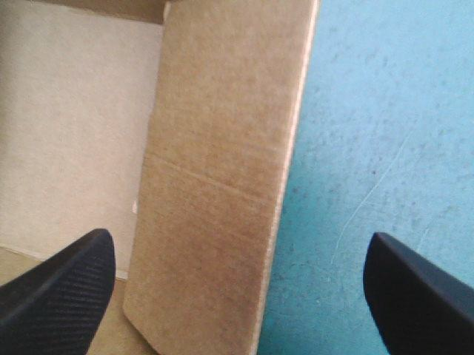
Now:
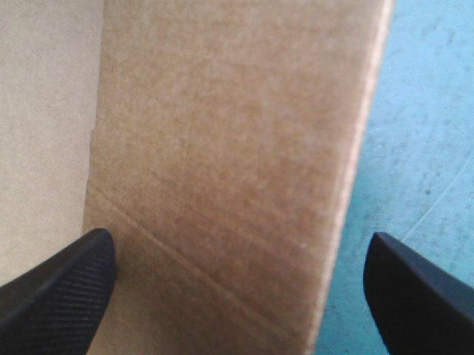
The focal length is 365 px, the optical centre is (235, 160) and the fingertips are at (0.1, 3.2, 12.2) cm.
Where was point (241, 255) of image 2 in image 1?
[243, 165]
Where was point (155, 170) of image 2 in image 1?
[193, 129]
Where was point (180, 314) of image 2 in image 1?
[207, 214]
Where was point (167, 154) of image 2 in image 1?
[201, 118]
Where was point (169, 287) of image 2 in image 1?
[200, 200]
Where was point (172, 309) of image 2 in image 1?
[202, 213]
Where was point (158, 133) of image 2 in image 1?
[196, 106]
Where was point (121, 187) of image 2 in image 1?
[170, 146]
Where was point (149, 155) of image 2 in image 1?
[189, 121]
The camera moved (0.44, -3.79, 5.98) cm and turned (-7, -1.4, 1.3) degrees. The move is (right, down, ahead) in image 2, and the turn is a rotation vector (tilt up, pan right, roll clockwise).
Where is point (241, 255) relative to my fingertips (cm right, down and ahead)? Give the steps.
Match in image 1: (243, 165)
Lens distortion: small
With the camera's turn undone = (243, 165) rotated by (7, 1.4, -1.3) degrees = (252, 120)
Parallax in y = 120 - 255 = -135 px
Pixels from centre = 120 - 160 = -40 px
Depth = (focal length * move down - pixels from centre * move ahead) / parallax = (365 * (-3.79) - (-40) * 5.98) / (-135) = (-1383.35 - (-239.2)) / (-135) = -1144.15 / (-135) = 8.5 cm
Right of the camera = (x - centre x) * depth / focal length = (241 - 235) * 8.5 / 365 = 0.1 cm
Down from the camera = (y - centre y) * depth / focal length = (255 - 160) * 8.5 / 365 = 2.2 cm
Offset = (right, down, depth) - fingertips = (0.1, 2.2, 8.5) - (0.1, 3.2, 12.2) = (0.0, -1.0, -3.7) cm
Would the fingertips close on that exact spot? no
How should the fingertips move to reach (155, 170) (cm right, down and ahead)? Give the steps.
Match in image 1: (193, 129)
Lens distortion: small
With the camera's turn undone = (193, 129) rotated by (7, 1.4, -1.3) degrees = (200, 84)
Parallax in y = 84 - 170 = -86 px
Pixels from centre = 84 - 160 = -76 px
Depth = (focal length * move down - pixels from centre * move ahead) / parallax = (365 * (-3.79) - (-76) * 5.98) / (-86) = (-1383.35 - (-454.48)) / (-86) = -928.87 / (-86) = 10.8 cm
Right of the camera = (x - centre x) * depth / focal length = (155 - 235) * 10.8 / 365 = -2.4 cm
Down from the camera = (y - centre y) * depth / focal length = (170 - 160) * 10.8 / 365 = 0.3 cm
Offset = (right, down, depth) - fingertips = (-2.4, 0.3, 10.8) - (0.1, 3.2, 12.2) = (-2.5, -2.9, -1.4) cm
Would the fingertips close on that exact spot? no
